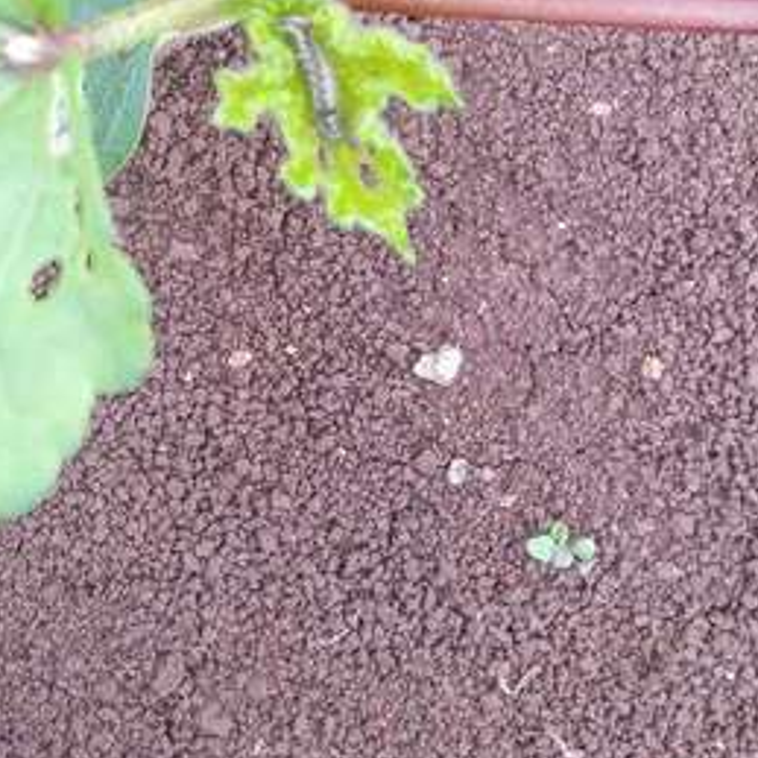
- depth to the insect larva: 27.4 cm
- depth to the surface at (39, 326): 27.4 cm
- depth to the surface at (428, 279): 36.1 cm
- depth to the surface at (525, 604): 36.3 cm
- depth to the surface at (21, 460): 27.0 cm
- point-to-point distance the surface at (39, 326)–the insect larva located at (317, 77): 3.4 cm
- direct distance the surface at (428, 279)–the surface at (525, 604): 4.1 cm
